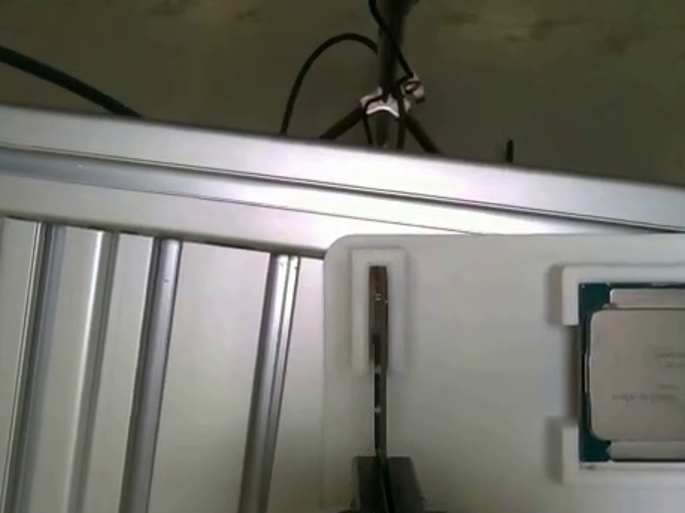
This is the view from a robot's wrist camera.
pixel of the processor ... (661,372)
